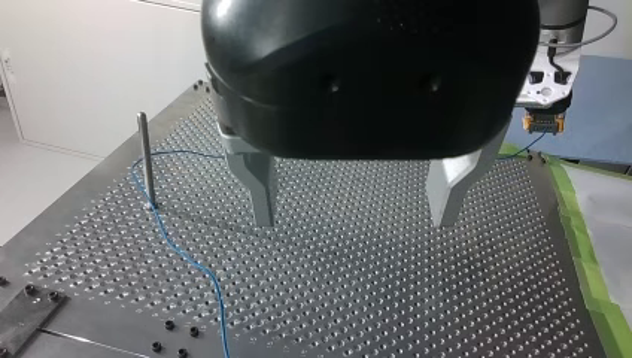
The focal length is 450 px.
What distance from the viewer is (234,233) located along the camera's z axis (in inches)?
26.32

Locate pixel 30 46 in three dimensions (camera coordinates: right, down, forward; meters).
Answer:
(-1.073, -0.540, 1.673)

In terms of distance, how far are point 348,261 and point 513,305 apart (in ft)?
0.77

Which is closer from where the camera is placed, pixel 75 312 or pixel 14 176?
pixel 75 312

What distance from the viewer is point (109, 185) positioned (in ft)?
2.36

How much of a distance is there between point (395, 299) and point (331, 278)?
0.09m

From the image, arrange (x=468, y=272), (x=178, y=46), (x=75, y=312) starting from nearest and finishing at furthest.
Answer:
(x=75, y=312) → (x=468, y=272) → (x=178, y=46)

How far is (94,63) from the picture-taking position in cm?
165.5

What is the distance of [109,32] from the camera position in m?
1.57

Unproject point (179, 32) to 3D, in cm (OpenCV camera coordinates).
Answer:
(-47.3, -53.8, 151.8)

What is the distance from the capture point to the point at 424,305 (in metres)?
0.61

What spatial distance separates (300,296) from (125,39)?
4.450 feet

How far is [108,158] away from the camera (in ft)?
2.55

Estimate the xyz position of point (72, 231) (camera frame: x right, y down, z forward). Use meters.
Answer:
(-0.343, 0.053, 0.626)

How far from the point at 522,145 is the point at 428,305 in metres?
0.61

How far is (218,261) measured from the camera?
61.8cm

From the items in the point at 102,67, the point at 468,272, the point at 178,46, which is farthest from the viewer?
the point at 102,67

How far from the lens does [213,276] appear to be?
1.885 ft

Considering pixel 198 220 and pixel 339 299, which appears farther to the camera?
pixel 198 220

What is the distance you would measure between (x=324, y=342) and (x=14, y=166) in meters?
1.78

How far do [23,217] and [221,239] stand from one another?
1290 mm

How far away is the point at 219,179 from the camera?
2.537ft

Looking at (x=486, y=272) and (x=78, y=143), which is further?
(x=78, y=143)
